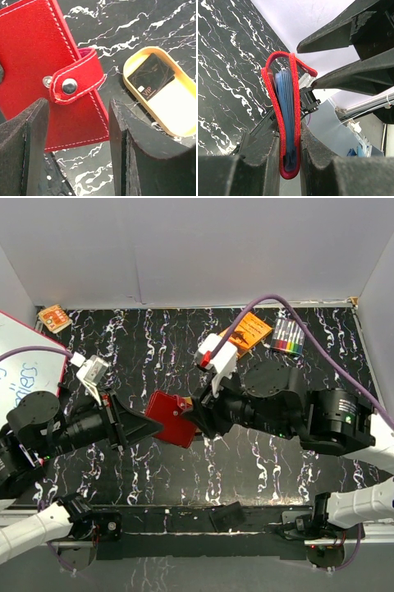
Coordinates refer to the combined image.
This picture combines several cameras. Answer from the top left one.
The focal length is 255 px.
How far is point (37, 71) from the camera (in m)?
0.16
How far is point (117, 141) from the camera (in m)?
0.10
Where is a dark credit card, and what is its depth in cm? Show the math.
Position in the image: (149, 77)
Edges: (136, 89), (166, 63)
Size in pixels = sqrt((166 - 136)^2 + (89 - 63)^2) = 40 px
Real size: about 8.1 cm
Depth = focal length * real size / size in pixels = 255 * 8.1 / 40 = 51.6 cm
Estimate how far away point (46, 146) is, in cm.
18.5
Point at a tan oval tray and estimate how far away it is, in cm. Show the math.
Position in the image: (187, 112)
Edges: (146, 110), (186, 74)
Size in pixels = sqrt((186 - 146)^2 + (110 - 74)^2) = 54 px
Real size: about 11.1 cm
Depth = focal length * real size / size in pixels = 255 * 11.1 / 54 = 52.4 cm
